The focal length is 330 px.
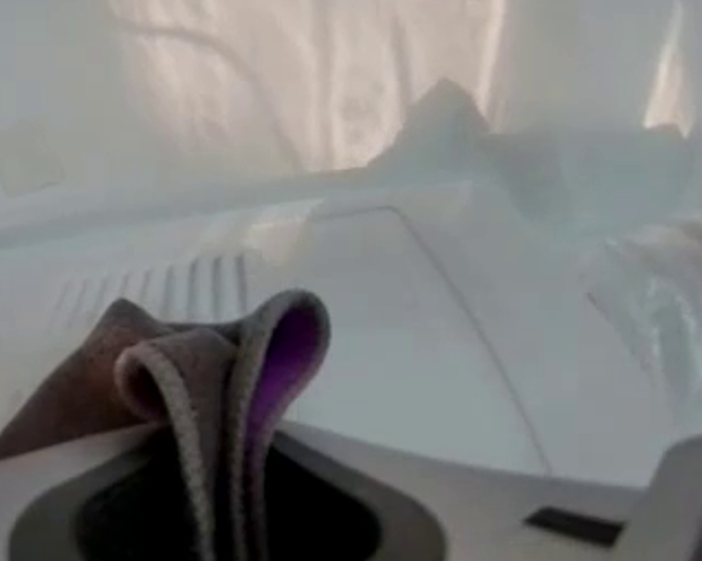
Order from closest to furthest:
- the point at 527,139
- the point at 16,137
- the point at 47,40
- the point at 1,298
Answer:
the point at 47,40 → the point at 16,137 → the point at 1,298 → the point at 527,139

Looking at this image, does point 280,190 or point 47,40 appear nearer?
point 47,40

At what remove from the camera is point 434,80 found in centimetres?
38.6

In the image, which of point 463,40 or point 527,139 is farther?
point 527,139

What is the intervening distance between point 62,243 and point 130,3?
0.34 m

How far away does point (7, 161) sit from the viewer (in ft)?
0.84

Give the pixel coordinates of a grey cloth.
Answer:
[225,355]

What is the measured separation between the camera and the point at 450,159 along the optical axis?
473 mm

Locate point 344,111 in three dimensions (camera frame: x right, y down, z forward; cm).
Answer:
(0.1, -20.0, 37.8)

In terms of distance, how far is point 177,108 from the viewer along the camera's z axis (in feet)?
1.01

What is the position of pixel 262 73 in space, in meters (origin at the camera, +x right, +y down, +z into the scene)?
(-0.082, -0.226, 0.317)

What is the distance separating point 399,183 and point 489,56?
0.20m

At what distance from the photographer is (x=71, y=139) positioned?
0.916ft

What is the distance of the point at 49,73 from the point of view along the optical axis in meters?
0.22

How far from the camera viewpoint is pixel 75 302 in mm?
321

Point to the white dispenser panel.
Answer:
[403, 333]

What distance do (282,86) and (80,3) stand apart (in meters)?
0.24

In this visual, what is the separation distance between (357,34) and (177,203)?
0.995ft

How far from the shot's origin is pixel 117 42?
0.23 metres
